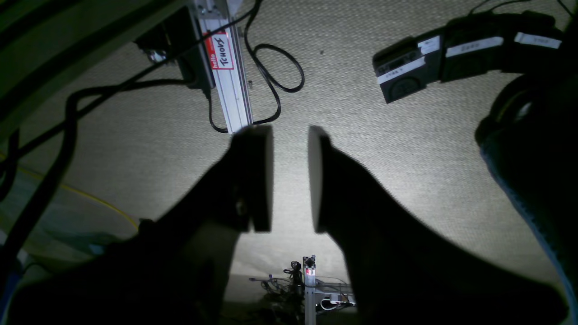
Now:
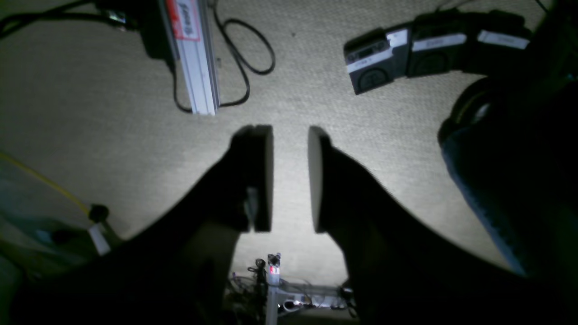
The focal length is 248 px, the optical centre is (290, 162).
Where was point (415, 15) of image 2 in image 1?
[447, 20]
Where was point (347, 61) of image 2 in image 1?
[376, 72]
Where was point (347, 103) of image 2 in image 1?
[377, 111]
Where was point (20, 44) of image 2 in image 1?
[71, 84]
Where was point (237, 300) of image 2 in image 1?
[274, 300]
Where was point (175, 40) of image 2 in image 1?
[212, 71]
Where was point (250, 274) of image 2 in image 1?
[286, 276]
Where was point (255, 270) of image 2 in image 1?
[291, 271]
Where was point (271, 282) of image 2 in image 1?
[307, 283]
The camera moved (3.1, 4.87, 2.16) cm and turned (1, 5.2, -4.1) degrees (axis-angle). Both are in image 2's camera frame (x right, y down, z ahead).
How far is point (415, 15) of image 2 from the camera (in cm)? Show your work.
Same point in image 1: (447, 20)
Lens distortion: small
Without the rotation = (447, 20) rotated by (-1, -5.2, 4.1) degrees = (425, 43)
Disparity in y = 43 − 15 = 28 px
Pixels from centre = 43 − 162 = -119 px
Depth = (focal length × move down − pixels from centre × move ahead) ÷ disparity = (248 × 4.87 − (-119) × 2.16) ÷ 28 = (1207.76 − (-257.04)) ÷ 28 = 1464.8 ÷ 28 = 52.3 cm
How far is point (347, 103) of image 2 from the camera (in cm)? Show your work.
Same point in image 1: (377, 111)
Lens distortion: small
Without the rotation = (377, 111) rotated by (-1, -5.2, 4.1) degrees = (355, 122)
Disparity in y = 122 − 103 = 19 px
Pixels from centre = 122 − 162 = -40 px
Depth = (focal length × move down − pixels from centre × move ahead) ÷ disparity = (248 × 4.87 − (-40) × 2.16) ÷ 19 = (1207.76 − (-86.4)) ÷ 19 = 1294.16 ÷ 19 = 68.1 cm
